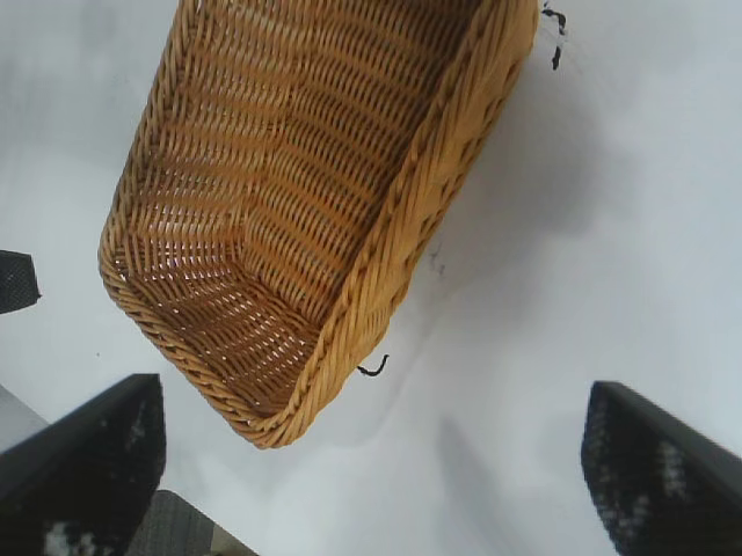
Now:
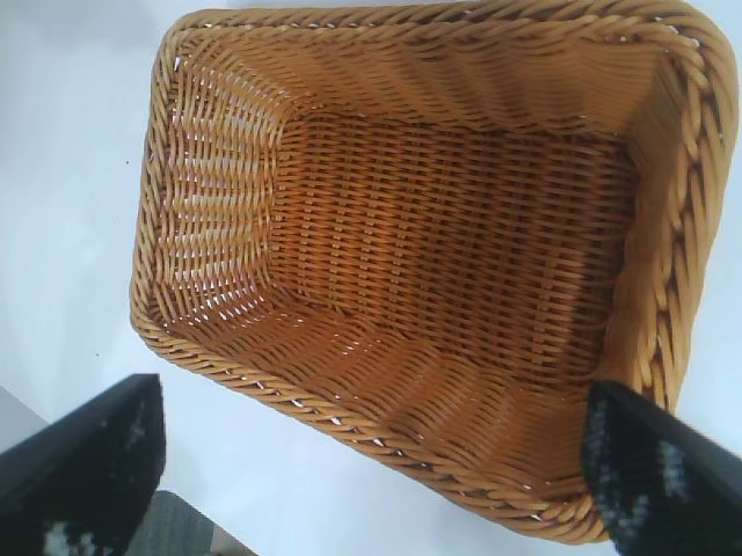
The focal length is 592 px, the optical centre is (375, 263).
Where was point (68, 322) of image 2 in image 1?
[69, 322]
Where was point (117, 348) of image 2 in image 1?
[117, 348]
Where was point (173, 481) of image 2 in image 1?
[173, 481]
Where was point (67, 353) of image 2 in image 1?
[68, 354]
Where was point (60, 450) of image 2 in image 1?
on the gripper
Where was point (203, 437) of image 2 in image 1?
[203, 437]
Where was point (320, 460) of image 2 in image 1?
[320, 459]
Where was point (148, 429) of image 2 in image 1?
on the gripper
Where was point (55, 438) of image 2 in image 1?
on the gripper
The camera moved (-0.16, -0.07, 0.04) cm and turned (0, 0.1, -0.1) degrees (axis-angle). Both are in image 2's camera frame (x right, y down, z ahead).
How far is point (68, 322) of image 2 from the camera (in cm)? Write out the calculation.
Same point in image 1: (69, 322)
Lens distortion: small
Without the rotation = (69, 322) rotated by (0, -0.1, 0.1) degrees = (68, 322)
Disparity in x = 68 − 68 = 0 px, too small to triangulate
Depth ≈ 54.0 cm
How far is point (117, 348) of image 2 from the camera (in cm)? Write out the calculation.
Same point in image 1: (117, 348)
Lens distortion: small
Without the rotation = (117, 348) rotated by (0, -0.1, 0.1) degrees = (116, 348)
Disparity in x = 116 − 117 = -1 px, too small to triangulate
Depth ≈ 50.3 cm
